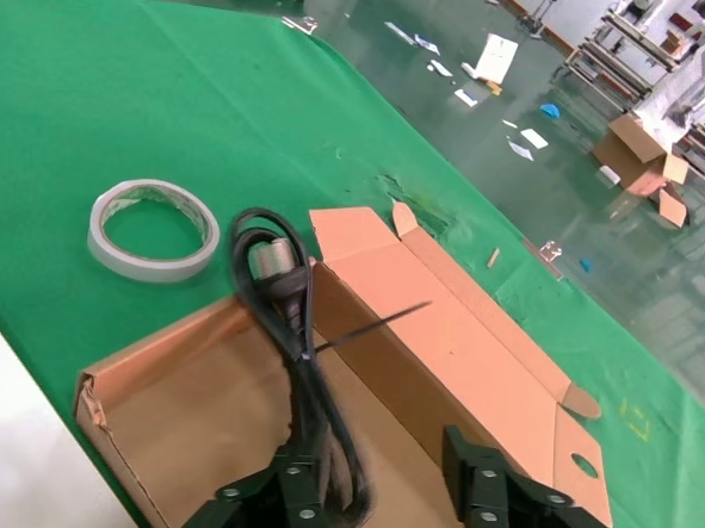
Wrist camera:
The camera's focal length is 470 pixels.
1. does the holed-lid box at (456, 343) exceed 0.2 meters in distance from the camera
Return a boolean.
True
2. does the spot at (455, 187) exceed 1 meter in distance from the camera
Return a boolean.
False
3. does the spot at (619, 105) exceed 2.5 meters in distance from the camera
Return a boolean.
True
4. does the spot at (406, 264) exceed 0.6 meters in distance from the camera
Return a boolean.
False
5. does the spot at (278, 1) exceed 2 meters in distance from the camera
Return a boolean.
True
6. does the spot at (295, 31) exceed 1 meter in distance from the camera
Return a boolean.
False
